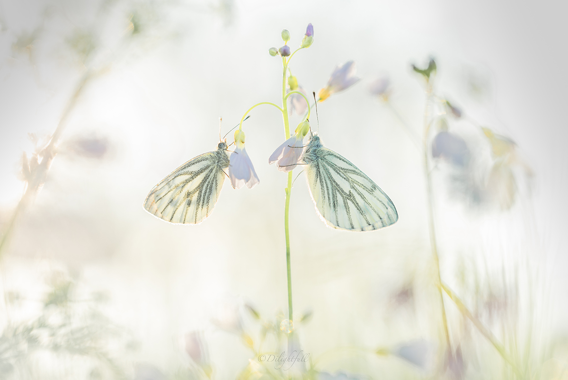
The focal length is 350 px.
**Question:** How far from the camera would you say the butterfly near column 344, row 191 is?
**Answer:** 9.3 centimeters

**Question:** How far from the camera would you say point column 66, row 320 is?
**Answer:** 11.0 centimeters

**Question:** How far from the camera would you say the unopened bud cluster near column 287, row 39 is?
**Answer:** 8.1 centimeters

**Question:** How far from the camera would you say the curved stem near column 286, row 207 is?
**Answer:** 7.5 centimeters

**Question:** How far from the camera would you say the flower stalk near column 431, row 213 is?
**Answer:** 9.9 centimeters

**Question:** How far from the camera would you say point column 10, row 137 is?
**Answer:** 10.9 centimeters

